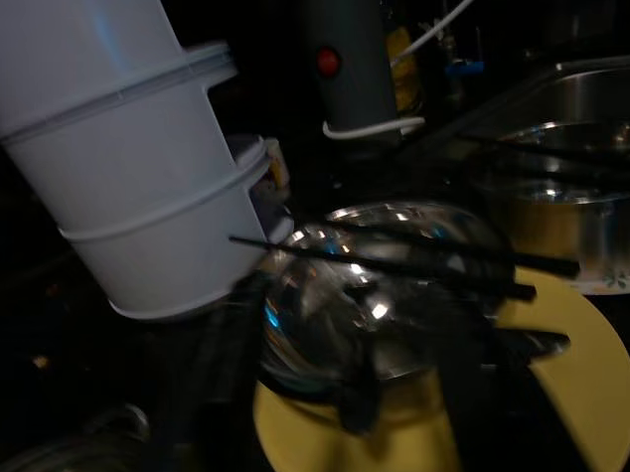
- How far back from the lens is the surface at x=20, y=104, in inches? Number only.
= 11.9
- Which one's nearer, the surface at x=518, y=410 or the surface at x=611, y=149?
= surface at x=518, y=410
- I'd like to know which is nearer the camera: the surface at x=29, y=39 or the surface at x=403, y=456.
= surface at x=403, y=456
